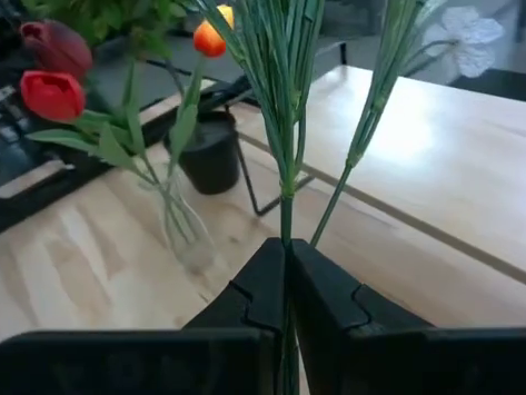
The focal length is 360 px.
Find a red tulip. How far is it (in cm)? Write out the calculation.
Location: (52, 91)
Endpoints: (52, 72), (52, 120)
Size in the image = 120 - 72 = 48 px
Physical size ≈ 3.4 cm
Depth = focal length · physical size / size in the image = 360 · 3.4 / 48 = 25.5 cm
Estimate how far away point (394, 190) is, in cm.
30.3
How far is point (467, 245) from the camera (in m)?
0.250
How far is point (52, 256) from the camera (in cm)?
56.9
